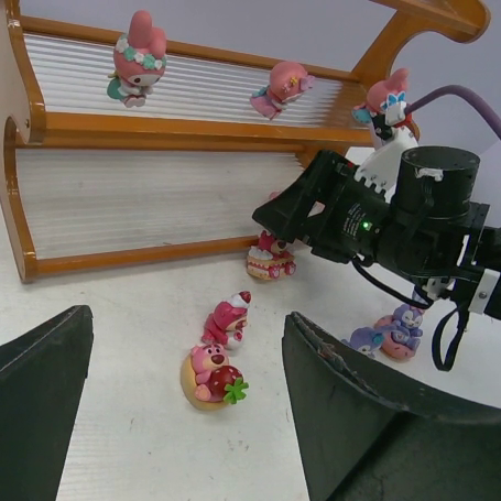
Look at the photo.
Which way does the flower collar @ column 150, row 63 slide in the picture if it's pulled toward the strawberry @ column 226, row 382, left or right?
Answer:
right
Were the photo printed and hung upside down on a wall, which of the flower collar or the strawberry @ column 226, row 382 would be seen nearer the floor?
Answer:
the flower collar
Always grabbing the leftmost remaining item in view, which of the flower collar or the strawberry @ column 226, row 382 gets picked second?
Answer:
the strawberry
